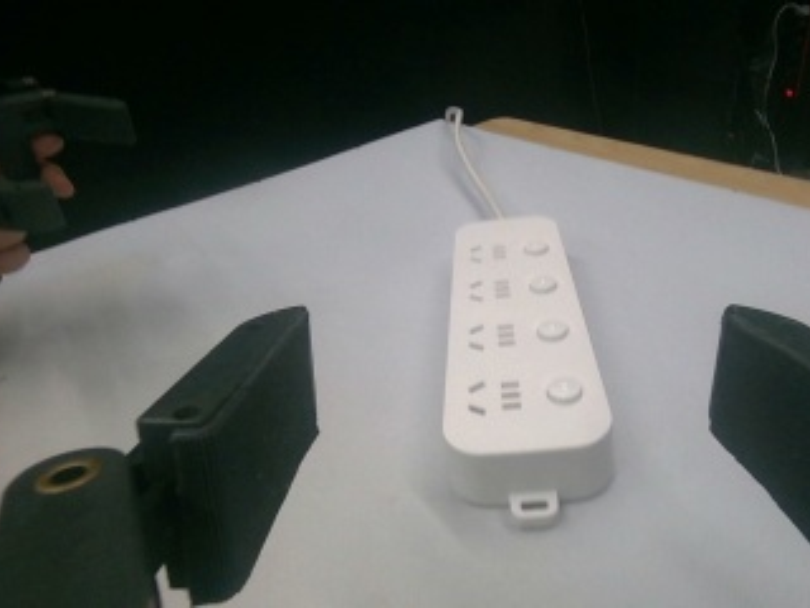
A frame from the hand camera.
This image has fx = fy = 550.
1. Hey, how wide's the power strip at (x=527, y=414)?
roughly 6.6 cm
